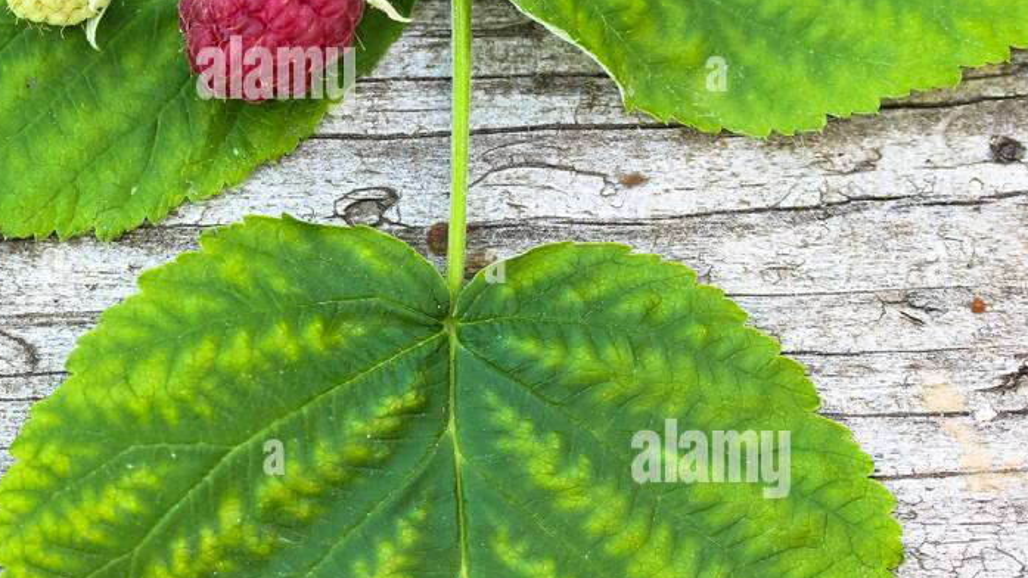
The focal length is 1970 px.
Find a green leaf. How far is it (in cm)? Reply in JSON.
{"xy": [434, 503], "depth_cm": 19.0}
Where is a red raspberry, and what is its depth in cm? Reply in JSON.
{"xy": [267, 19], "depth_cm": 18.1}
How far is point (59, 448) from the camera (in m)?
0.189
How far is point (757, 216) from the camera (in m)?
0.210
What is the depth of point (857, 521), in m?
0.190
